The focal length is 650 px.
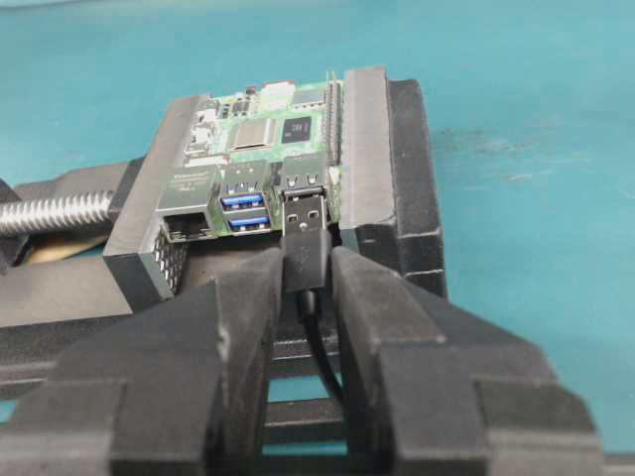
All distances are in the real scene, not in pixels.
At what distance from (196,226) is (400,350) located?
4.86 inches

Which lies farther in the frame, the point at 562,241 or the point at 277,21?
the point at 277,21

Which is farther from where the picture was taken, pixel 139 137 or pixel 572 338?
pixel 139 137

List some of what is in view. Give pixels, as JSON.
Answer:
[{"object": "USB", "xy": [305, 239]}]

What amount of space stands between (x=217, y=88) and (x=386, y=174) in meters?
0.25

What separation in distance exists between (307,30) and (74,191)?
25.7cm

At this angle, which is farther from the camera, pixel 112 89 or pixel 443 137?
pixel 112 89

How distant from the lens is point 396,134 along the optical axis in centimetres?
22.9

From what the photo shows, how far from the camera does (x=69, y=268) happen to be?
239 mm

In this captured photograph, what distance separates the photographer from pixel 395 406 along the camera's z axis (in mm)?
73

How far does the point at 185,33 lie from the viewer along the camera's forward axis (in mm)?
529

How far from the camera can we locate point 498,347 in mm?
84

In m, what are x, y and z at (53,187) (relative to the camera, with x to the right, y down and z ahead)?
(-0.120, -0.027, 0.297)

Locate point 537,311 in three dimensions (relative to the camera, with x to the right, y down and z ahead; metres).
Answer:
(0.075, 0.022, 0.217)

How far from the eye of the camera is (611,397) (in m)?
0.19

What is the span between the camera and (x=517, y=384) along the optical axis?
2.97 inches

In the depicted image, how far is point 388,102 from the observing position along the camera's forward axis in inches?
9.37

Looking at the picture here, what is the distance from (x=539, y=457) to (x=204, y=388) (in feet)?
0.12
